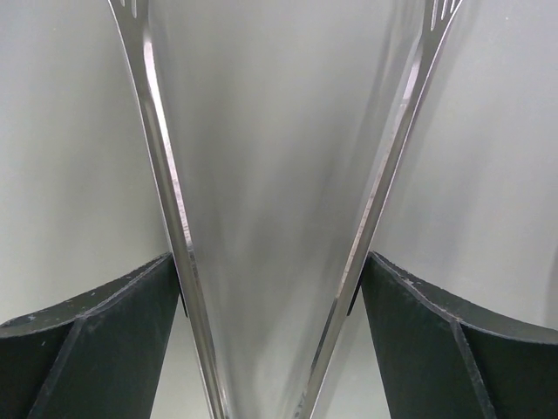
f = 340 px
Estimate the distance from the camera to point (282, 170).
14.9 cm

Determine the distance from point (377, 224) to point (282, 170).
4.8 cm

Estimate the camera's range to point (214, 304).
15.6 cm

Say the depth of point (129, 223).
15.4 cm

